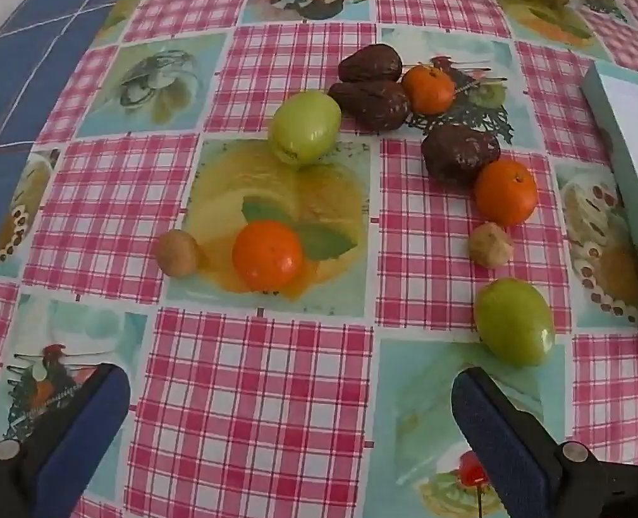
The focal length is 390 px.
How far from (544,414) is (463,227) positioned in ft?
0.393

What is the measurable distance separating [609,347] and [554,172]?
0.123 meters

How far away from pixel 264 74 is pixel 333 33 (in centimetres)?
7.3

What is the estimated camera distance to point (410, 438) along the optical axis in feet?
0.584

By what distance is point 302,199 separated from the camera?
9.12 inches

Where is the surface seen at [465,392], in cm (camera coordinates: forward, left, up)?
(9.5, -4.0, -3.6)

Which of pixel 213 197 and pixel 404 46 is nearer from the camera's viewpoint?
pixel 213 197

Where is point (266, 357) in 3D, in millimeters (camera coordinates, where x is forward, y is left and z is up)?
(198, 27, -52)

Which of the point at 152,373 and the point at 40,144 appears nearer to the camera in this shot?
the point at 152,373

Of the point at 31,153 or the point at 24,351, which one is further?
the point at 31,153

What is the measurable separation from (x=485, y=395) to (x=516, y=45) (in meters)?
0.316

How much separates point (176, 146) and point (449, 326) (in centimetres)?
21.3

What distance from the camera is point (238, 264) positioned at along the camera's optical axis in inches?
7.68

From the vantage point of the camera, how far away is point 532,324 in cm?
16.9

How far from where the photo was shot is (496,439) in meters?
0.078

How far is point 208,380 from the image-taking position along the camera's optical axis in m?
0.194

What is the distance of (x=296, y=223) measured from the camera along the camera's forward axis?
0.226 m

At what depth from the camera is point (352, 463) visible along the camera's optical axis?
173mm

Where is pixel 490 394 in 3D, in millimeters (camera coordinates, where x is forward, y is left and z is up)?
(86, -43, -34)

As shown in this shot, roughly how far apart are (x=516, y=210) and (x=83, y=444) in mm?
219

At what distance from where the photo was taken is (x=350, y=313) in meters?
0.206
